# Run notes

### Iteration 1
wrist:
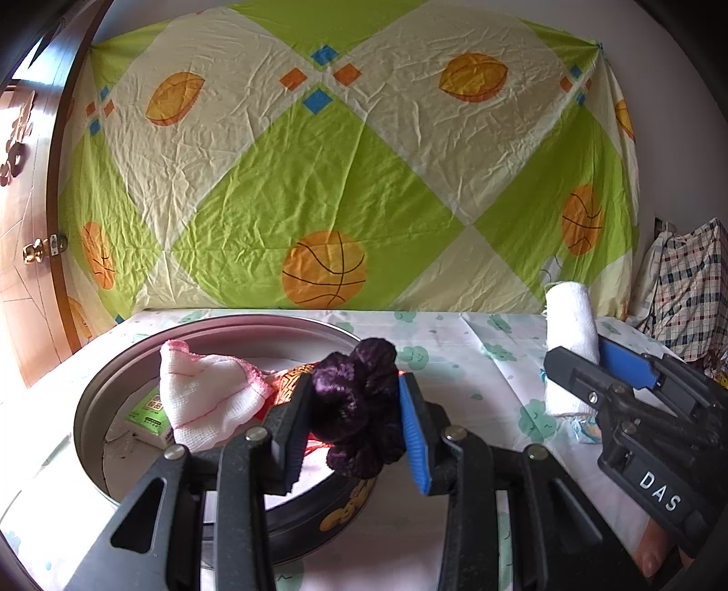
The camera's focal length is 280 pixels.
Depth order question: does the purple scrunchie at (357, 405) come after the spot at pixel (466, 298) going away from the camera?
no
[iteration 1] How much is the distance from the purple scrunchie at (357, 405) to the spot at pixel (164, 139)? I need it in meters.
0.571 m

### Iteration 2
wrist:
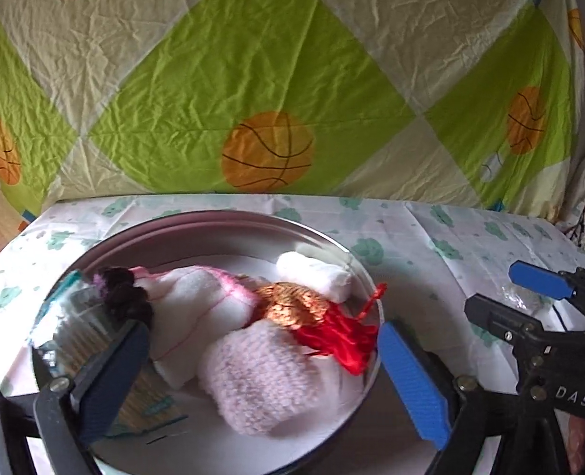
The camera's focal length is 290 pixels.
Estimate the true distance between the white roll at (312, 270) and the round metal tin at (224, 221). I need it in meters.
0.114 m
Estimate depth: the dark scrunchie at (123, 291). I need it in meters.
0.166 m

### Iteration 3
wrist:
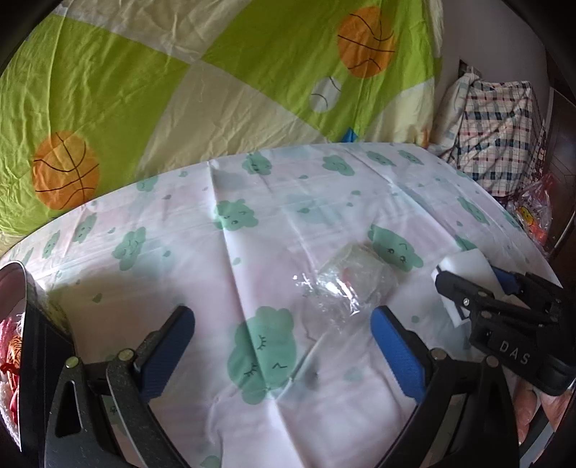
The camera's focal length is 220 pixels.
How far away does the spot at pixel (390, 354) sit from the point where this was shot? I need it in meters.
0.084 m
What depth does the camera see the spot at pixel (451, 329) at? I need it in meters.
0.132 m
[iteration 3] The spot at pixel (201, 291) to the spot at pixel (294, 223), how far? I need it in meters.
0.110 m

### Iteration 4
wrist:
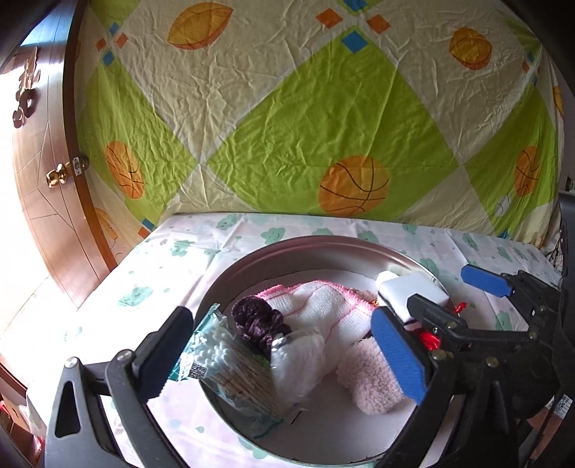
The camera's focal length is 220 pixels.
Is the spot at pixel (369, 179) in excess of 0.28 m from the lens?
yes
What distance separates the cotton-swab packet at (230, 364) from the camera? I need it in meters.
0.130 m
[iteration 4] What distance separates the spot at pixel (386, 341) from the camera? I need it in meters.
0.090 m

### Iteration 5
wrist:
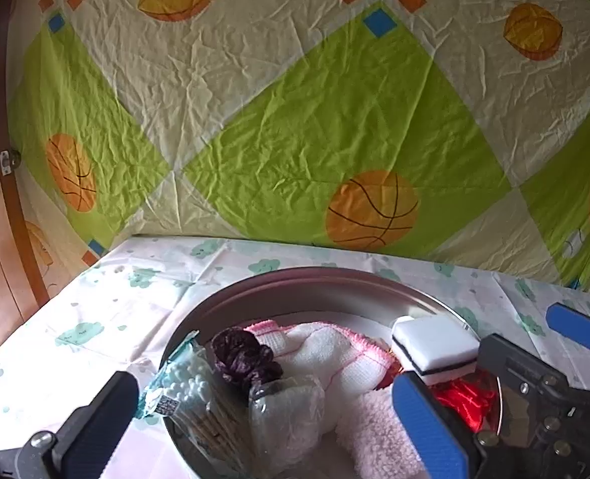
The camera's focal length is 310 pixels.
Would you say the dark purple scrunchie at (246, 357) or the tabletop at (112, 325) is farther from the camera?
the tabletop
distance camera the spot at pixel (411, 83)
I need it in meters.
0.374 m
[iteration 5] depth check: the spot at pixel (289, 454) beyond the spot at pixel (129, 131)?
no
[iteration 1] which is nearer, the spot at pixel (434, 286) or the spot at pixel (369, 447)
the spot at pixel (369, 447)
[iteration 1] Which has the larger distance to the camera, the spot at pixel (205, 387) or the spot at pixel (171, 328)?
the spot at pixel (171, 328)
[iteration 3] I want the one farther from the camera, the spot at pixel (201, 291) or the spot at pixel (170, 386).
the spot at pixel (201, 291)
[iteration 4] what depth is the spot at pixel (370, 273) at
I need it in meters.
0.297 m
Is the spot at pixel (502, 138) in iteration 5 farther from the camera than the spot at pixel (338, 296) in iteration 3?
yes
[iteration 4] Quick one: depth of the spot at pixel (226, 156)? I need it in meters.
0.402 m
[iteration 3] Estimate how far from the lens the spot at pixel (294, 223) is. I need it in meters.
0.218 m
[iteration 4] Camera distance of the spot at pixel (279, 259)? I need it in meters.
0.288 m
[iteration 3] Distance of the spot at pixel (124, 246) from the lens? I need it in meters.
0.201 m
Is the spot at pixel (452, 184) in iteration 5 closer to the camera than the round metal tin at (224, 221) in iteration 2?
no
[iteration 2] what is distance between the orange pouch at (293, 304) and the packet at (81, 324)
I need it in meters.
0.150 m
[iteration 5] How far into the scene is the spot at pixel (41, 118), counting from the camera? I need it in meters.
0.419 m
